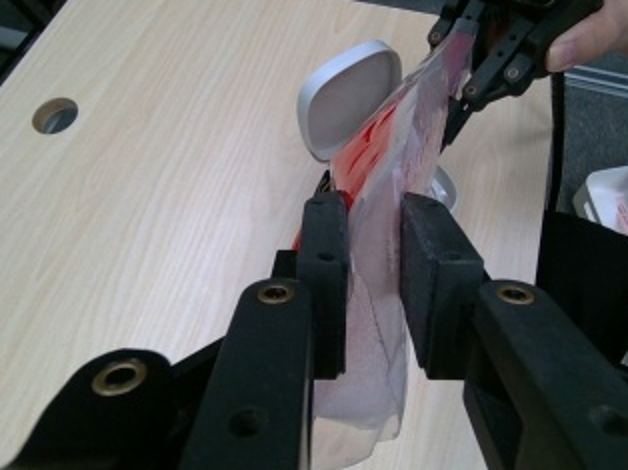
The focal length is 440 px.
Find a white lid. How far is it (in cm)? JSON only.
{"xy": [349, 87], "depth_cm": 27.1}
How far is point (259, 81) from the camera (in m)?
0.48
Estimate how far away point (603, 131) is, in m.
1.18
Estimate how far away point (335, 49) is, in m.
0.49
